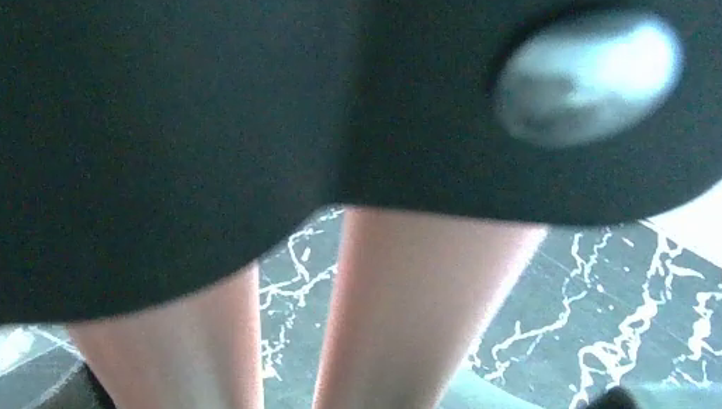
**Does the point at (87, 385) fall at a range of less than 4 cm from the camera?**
no

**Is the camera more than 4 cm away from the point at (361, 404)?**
yes

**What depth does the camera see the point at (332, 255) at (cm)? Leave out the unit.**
41.0

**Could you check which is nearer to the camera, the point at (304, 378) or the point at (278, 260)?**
point at (304, 378)

